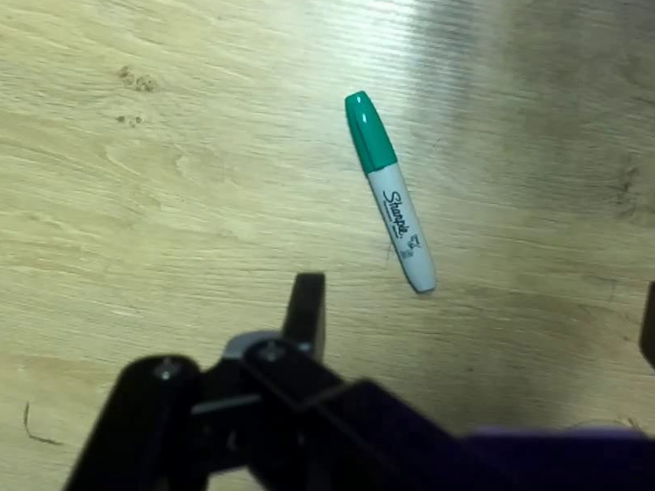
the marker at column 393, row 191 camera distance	391 mm.
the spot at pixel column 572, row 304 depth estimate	404 mm.
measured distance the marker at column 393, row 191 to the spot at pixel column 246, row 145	106 mm.
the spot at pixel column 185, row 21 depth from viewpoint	403 mm.
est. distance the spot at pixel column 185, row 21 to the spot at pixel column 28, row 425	318 mm.
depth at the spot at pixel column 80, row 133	423 mm.
